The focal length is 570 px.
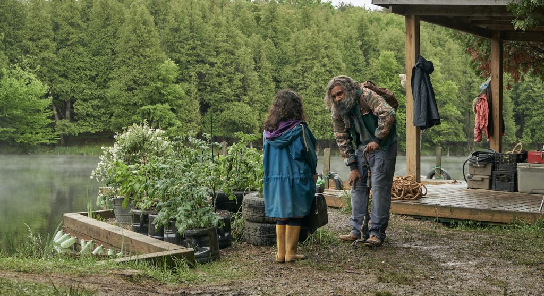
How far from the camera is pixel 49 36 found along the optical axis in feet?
138

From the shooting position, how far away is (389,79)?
4938cm

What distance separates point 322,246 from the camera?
5.60m

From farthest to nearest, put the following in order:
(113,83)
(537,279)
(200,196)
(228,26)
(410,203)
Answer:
(228,26)
(113,83)
(410,203)
(200,196)
(537,279)

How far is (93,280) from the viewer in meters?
3.80

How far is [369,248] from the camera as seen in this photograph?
545 cm

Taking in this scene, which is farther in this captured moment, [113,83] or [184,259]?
[113,83]

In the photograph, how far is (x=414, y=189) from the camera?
26.4 feet

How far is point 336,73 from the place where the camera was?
1971 inches

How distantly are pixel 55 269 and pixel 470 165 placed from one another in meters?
7.46

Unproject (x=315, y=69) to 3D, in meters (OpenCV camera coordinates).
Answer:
(3.68, -6.59, 47.97)

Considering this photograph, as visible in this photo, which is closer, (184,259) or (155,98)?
(184,259)

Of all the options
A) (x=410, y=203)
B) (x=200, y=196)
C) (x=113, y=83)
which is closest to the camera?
(x=200, y=196)

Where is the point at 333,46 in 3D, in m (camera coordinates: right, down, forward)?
(5.45, -8.94, 50.38)

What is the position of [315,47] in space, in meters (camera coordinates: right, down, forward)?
(3.80, -8.71, 49.62)

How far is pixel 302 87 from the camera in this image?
4797 cm

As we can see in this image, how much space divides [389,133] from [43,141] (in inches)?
1507

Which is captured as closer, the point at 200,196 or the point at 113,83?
the point at 200,196

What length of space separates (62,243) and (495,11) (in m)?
7.15

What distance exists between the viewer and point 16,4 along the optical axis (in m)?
42.7

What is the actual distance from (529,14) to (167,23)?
4184cm

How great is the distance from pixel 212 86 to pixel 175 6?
8.52 metres

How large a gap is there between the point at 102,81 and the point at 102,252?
37.6 meters
